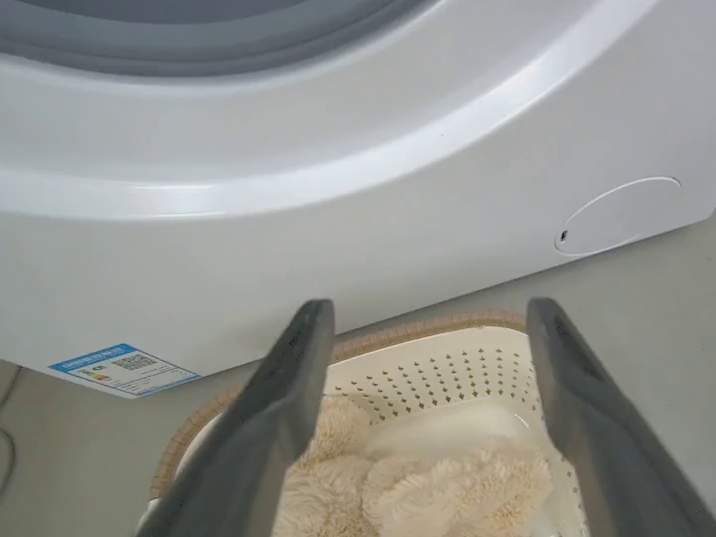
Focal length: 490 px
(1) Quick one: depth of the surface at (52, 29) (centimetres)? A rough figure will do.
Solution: That's 22 cm.
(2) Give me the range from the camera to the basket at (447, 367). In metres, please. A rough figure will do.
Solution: Around 0.36 m.
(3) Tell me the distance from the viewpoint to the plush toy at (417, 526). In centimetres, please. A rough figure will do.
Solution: The camera is 29 cm from the plush toy at (417, 526).
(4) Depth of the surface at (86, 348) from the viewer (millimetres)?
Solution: The surface at (86, 348) sits about 411 mm away.
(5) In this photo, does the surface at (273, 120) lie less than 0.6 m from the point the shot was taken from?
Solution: yes
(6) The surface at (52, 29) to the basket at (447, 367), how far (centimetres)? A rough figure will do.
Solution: roughly 30 cm
